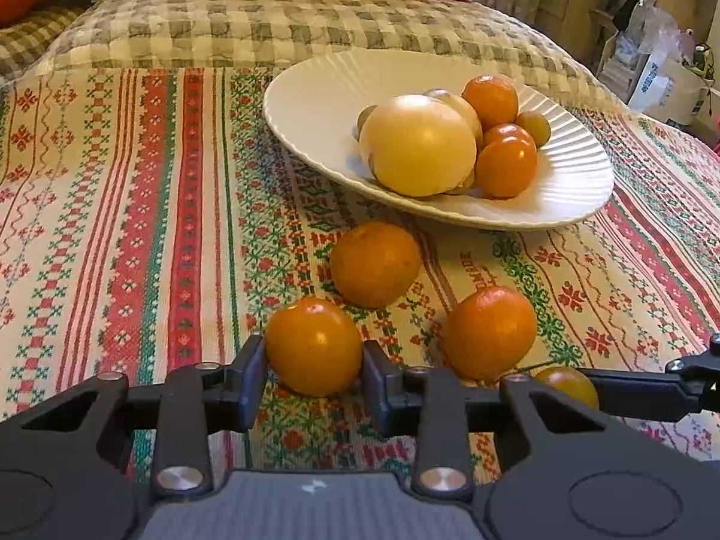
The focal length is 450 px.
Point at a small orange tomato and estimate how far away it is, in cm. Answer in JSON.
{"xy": [314, 346], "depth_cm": 13.9}
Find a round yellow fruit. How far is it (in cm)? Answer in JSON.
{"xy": [416, 145], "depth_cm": 18.7}
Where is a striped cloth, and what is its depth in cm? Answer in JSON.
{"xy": [99, 220], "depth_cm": 22.7}
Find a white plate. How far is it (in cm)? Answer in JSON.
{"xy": [566, 172], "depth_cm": 23.8}
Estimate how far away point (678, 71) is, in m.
1.18
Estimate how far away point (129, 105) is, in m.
0.29
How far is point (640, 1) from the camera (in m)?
1.26
